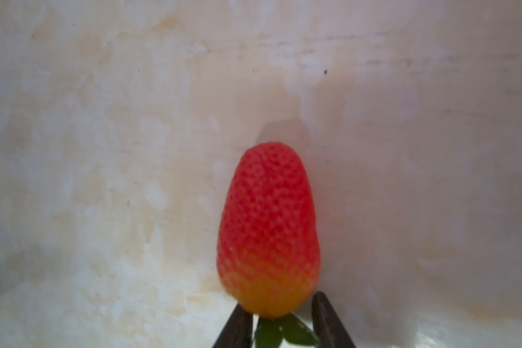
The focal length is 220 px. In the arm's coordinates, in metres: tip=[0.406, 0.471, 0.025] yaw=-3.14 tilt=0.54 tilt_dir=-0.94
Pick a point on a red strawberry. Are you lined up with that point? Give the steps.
Red strawberry: at (267, 270)
Going straight down, the gripper lands at: (284, 308)
Offset right in the image: about 0.002 m
Offset up in the image: about 0.026 m
Image right, in the arm's axes = (cos(yaw), sin(yaw)) = (cos(-3.14), sin(-3.14)) = (-1.000, -0.002)
Image up, in the arm's axes = (-sin(yaw), cos(yaw)) = (0.002, -1.000)
Move = offset right * image right + offset up * image up = 0.002 * (-1.000, -0.002) + 0.026 * (0.002, -1.000) = (-0.002, -0.026) m
New position = tip + move = (0.406, 0.471) + (-0.002, -0.026) = (0.404, 0.445) m
Length of the move = sqrt((-0.002)^2 + (-0.026)^2) = 0.026 m
Lined up (within 0.02 m)? 0.026 >= 0.02, so no
